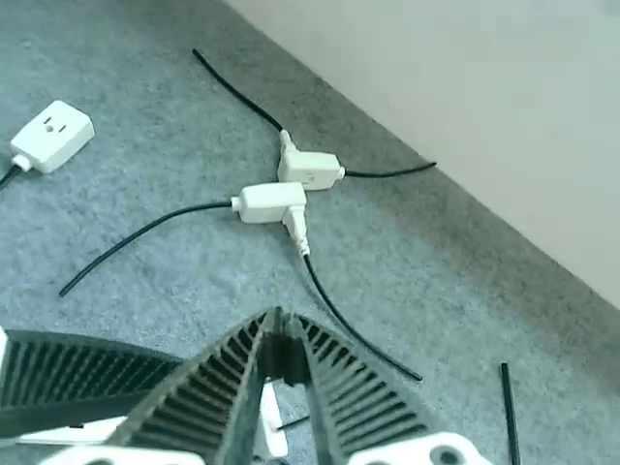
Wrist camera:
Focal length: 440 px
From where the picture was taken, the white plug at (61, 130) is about 302mm away.
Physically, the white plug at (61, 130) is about 56mm in length.
